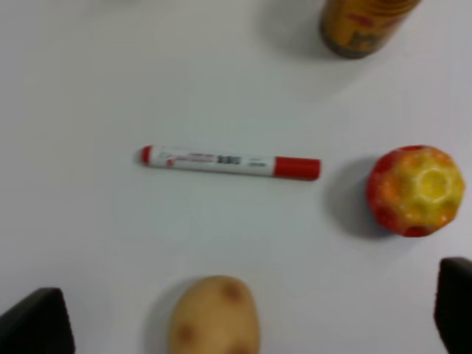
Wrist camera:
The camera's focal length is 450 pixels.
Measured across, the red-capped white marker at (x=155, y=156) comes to 1.6 cm.
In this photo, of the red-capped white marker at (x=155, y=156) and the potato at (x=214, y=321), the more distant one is the red-capped white marker.
